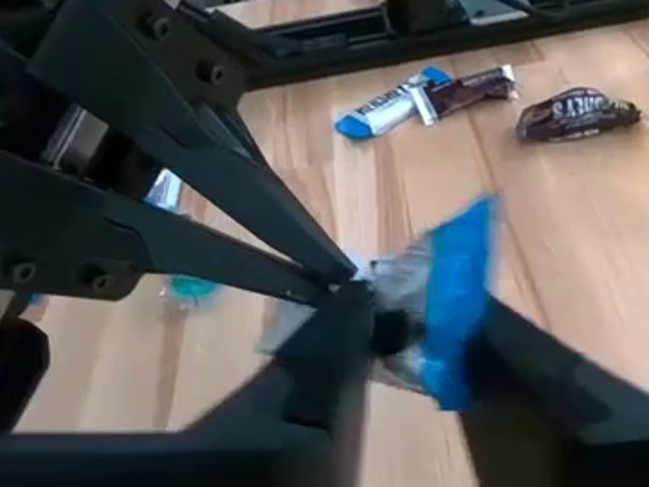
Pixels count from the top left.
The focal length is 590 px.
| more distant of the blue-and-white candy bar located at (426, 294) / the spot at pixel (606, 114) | spot at pixel (606, 114) |
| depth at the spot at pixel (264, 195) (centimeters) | 11.9 |
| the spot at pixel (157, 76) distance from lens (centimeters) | 12.4 |
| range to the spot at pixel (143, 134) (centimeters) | 12.5 |
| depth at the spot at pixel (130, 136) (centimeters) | 12.5 |
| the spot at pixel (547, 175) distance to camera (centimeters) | 34.6 |
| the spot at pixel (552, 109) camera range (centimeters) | 36.1 |
